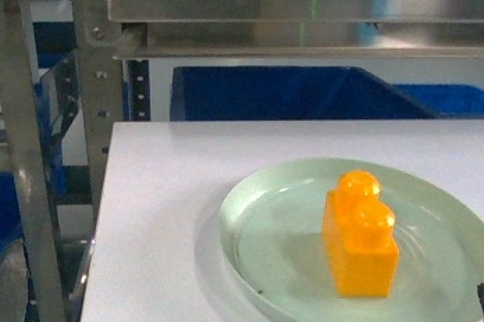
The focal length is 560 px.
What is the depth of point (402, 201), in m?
0.418
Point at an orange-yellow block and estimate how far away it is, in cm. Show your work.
Pixel: (358, 222)
Opposite edges: (360, 171), (360, 296)
Span in the image = 296 - 171 = 125 px
Physical span ≈ 7.6 cm
Depth = focal length · physical span / span in the image = 560 · 7.6 / 125 = 34.0 cm
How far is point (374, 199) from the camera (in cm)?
33.7
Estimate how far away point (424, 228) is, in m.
0.391
